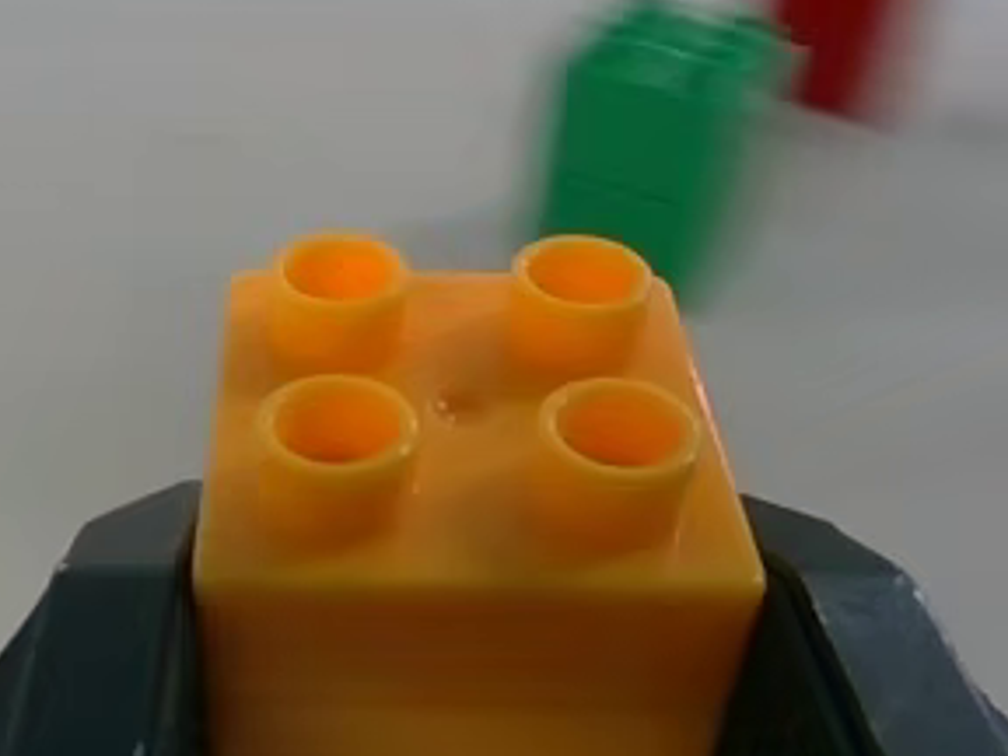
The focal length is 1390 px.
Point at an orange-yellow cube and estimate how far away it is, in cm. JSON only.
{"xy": [477, 575], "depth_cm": 7.6}
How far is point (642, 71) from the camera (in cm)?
23.1
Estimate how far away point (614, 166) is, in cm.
23.7
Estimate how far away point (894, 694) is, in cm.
6.8
